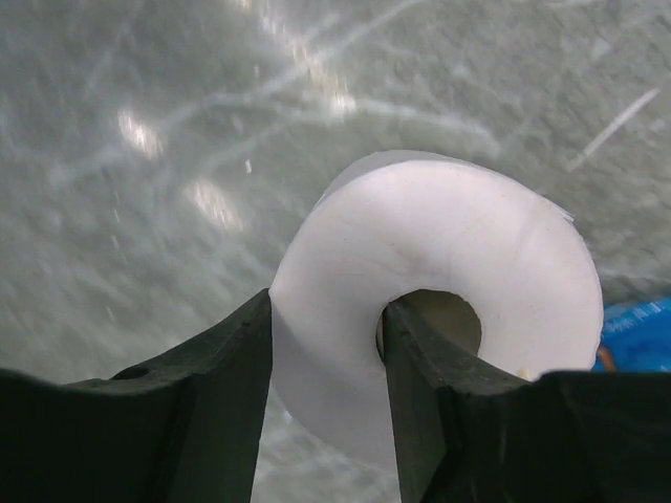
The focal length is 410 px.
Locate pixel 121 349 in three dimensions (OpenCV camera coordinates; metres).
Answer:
(-0.137, 0.062, 0.251)

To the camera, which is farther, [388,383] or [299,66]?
[299,66]

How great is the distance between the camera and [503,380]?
0.072 meters

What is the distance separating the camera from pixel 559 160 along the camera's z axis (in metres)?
0.229

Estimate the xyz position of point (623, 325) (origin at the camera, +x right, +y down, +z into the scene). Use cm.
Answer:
(14.7, 4.0, 21.4)

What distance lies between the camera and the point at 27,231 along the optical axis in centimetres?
23.4

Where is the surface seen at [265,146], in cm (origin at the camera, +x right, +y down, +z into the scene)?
(-4.2, -5.6, 22.5)

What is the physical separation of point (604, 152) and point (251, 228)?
203 millimetres

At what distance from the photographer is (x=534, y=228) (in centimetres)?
12.4

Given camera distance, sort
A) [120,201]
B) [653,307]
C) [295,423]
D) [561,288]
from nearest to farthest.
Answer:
[561,288] → [653,307] → [120,201] → [295,423]

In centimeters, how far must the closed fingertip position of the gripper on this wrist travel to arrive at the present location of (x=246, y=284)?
10.7

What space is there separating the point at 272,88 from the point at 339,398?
0.529 feet

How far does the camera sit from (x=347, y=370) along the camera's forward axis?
0.450 ft

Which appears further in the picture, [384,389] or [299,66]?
[299,66]

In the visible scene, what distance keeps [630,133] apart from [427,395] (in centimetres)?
23.1

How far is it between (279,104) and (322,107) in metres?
0.023

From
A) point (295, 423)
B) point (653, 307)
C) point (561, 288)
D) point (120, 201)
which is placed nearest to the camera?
point (561, 288)

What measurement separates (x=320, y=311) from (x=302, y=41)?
0.498 ft

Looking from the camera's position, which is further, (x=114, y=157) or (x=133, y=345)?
(x=133, y=345)

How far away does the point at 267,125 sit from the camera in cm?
22.2

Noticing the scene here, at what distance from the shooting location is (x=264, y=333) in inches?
4.97

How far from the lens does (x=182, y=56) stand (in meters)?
0.214

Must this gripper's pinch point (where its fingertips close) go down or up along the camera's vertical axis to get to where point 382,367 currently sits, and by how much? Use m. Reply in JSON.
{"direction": "down", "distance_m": 0.021}

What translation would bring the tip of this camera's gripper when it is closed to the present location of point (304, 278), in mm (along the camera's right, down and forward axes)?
(-7, -9, -18)

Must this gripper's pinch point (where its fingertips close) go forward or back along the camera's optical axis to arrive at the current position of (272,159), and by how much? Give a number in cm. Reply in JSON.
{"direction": "forward", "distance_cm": 7.7}

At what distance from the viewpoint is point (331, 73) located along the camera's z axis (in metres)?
0.217

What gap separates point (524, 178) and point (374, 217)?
0.468 ft
